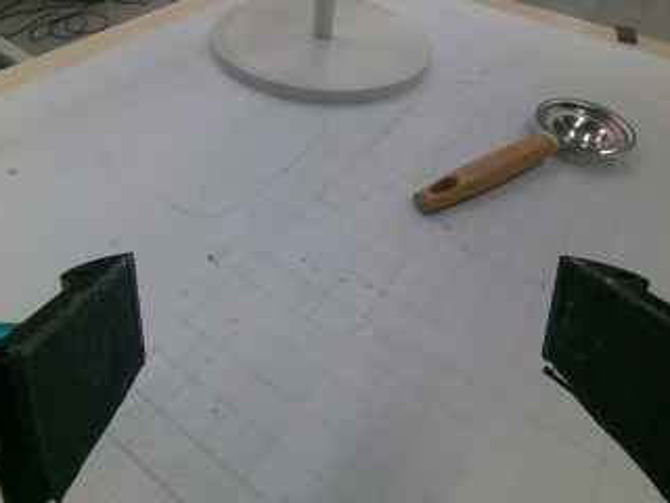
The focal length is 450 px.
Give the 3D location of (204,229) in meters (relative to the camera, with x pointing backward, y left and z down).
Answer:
(-0.263, 0.078, -0.013)

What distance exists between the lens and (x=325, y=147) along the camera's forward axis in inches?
12.96

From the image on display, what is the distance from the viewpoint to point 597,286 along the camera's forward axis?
87mm

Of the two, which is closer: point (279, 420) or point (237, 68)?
point (279, 420)

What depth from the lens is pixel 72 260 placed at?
0.773 ft

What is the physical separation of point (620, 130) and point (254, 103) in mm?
281

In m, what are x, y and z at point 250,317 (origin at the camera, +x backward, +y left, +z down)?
(-0.227, 0.043, 0.033)

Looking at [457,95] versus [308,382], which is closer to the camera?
[308,382]

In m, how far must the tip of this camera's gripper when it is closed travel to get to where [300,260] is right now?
0.14

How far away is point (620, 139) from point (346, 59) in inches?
8.80

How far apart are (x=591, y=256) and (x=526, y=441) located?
0.442 ft

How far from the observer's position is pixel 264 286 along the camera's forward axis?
242 millimetres

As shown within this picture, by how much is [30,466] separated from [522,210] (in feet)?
1.00

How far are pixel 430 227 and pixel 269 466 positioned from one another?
16.9 cm

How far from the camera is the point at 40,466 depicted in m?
0.06

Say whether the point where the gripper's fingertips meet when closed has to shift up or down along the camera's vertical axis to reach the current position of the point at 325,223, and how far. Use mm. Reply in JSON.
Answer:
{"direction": "up", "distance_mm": 23}

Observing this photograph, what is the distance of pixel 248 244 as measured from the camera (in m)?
0.26

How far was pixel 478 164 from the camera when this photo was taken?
1.007ft

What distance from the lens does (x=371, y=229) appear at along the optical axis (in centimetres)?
27.9

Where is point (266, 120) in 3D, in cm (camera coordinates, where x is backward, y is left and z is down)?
(-34.4, 5.3, -10.0)

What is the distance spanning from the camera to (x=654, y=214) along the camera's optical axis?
1.054 ft

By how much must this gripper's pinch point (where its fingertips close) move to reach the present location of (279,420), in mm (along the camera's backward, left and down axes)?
(-82, 25, 67)

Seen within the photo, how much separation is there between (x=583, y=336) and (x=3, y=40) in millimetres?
1929

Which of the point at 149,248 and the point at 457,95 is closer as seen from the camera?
the point at 149,248

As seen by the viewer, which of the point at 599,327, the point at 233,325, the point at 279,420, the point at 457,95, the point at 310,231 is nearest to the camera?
the point at 599,327

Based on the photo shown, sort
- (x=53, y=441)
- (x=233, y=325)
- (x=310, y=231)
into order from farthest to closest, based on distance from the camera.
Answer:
(x=310, y=231), (x=233, y=325), (x=53, y=441)

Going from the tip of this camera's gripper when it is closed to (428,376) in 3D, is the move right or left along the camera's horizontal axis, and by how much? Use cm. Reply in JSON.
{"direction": "right", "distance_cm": 4.3}
